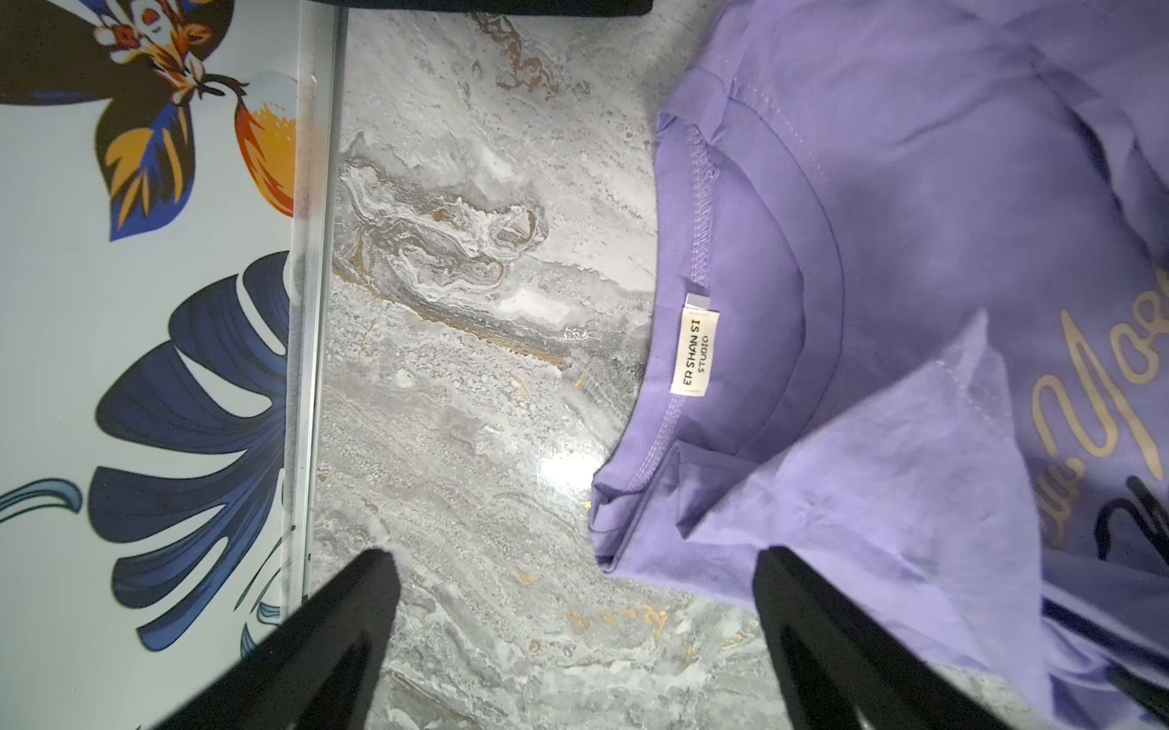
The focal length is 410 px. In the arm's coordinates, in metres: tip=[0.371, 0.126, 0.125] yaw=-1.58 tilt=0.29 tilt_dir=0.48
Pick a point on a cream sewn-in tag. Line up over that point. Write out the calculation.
Cream sewn-in tag: pixel (700, 320)
Where the gripper would land: (608, 397)
Error right in the image ≈ 0.044 m
Error up in the image ≈ 0.038 m
Image right, in the arm's axes = (cos(yaw), sin(yaw)) = (cos(-1.58), sin(-1.58)) = (-0.009, -1.000)
Image up, in the arm's axes = (-sin(yaw), cos(yaw)) = (1.000, -0.009)
Move = error right × image right + error up × image up = 0.044 × (-0.009, -1.000) + 0.038 × (1.000, -0.009) = (0.038, -0.044) m
New position = tip + move = (0.371, 0.126) + (0.038, -0.044) = (0.409, 0.082) m
Distance to move = √(0.038² + (-0.044)²) = 0.058 m
Lined up already (within 0.02 m)? 0.058 ≥ 0.02, so no
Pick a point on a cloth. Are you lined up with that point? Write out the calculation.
Cloth: pixel (915, 158)
Where the gripper would land: (608, 397)
Error right in the image ≈ 0.124 m
Error up in the image ≈ 0.102 m
Image right, in the arm's axes = (cos(yaw), sin(yaw)) = (cos(-1.58), sin(-1.58)) = (-0.009, -1.000)
Image up, in the arm's axes = (-sin(yaw), cos(yaw)) = (1.000, -0.009)
Move = error right × image right + error up × image up = 0.124 × (-0.009, -1.000) + 0.102 × (1.000, -0.009) = (0.101, -0.125) m
New position = tip + move = (0.371, 0.126) + (0.101, -0.125) = (0.472, 0.001) m
Distance to move = √(0.101² + (-0.125)²) = 0.161 m
Lined up (within 0.02 m)? 0.161 ≥ 0.02, so no
